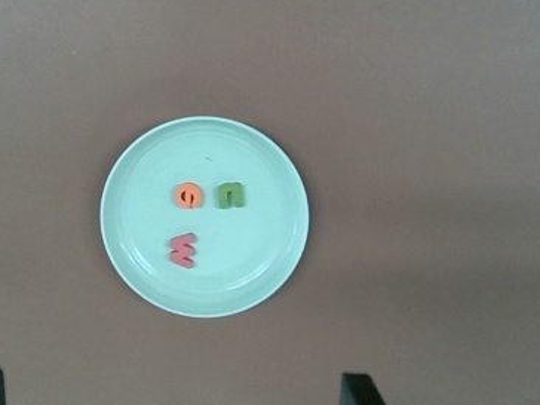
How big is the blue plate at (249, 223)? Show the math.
Actual size ≈ 19.7 cm
Edge pixels: (101, 217), (307, 217)
Size in the image = 307 − 101 = 206 px
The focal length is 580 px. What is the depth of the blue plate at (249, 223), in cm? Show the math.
Depth = focal length × actual size / size in the image = 580 × 19.7 / 206 = 55.5 cm
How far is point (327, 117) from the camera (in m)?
0.55
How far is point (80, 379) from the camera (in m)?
0.61
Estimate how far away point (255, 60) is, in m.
0.54
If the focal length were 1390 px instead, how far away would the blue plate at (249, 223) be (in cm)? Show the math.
Depth = focal length × actual size / size in the image = 1390 × 19.7 / 206 = 132.9 cm
